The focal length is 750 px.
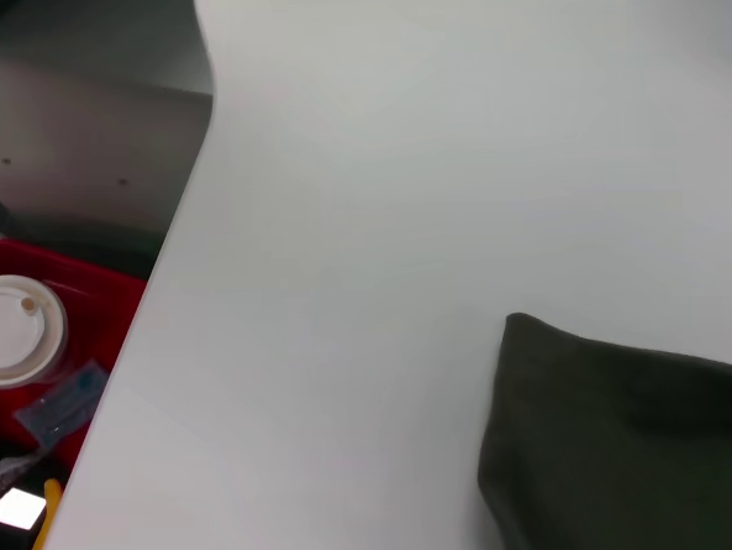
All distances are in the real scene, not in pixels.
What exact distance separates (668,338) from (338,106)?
13.3cm

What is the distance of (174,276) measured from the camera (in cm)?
23.3

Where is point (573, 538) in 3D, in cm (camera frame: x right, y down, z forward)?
(6.0, 7.6, 21.8)

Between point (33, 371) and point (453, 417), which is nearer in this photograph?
point (453, 417)

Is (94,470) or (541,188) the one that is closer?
(94,470)

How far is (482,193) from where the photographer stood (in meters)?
0.25

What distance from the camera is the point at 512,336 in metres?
0.24

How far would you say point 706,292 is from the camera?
9.78 inches

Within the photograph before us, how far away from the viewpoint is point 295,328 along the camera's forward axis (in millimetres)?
233

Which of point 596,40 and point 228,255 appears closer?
point 228,255

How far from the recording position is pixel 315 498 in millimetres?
220

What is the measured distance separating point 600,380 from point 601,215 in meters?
0.06

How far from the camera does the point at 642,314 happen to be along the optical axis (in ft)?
0.81

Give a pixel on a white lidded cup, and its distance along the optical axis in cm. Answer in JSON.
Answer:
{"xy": [15, 331], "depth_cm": 56.5}

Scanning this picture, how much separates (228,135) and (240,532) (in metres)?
0.12

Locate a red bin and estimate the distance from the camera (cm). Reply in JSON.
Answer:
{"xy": [46, 382], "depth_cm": 63.0}

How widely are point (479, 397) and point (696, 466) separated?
0.07 meters

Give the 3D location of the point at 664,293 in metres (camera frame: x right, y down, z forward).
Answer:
(0.099, 0.006, 0.248)

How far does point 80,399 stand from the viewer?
656 millimetres

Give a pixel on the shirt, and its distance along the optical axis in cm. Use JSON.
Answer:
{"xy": [626, 456], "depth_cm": 22.6}
